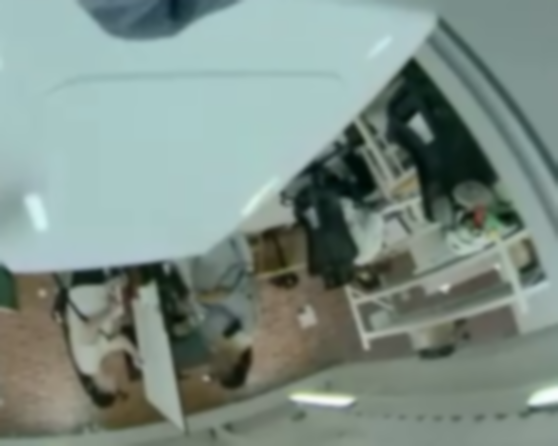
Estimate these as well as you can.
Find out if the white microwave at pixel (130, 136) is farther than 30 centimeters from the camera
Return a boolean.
false
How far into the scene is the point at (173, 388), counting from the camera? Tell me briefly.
Looks like 172.5 centimeters.
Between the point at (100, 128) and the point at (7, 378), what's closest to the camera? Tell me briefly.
the point at (100, 128)
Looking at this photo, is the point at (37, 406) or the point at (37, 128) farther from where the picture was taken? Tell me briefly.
It would be the point at (37, 406).
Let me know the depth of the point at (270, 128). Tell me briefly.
Around 21.4 centimeters.
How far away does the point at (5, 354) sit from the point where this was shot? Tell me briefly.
It's about 317.8 centimeters away.
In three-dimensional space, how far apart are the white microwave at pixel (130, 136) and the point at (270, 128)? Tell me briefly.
roughly 9.2 centimeters
